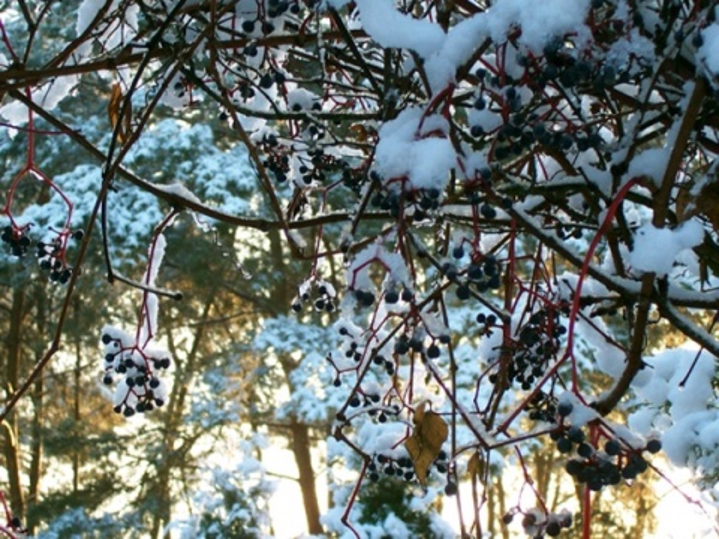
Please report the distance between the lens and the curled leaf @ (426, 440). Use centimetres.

84.9

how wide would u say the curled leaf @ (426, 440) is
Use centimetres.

2.2

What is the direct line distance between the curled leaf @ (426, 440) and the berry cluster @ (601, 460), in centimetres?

13.4

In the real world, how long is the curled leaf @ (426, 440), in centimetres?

4.8

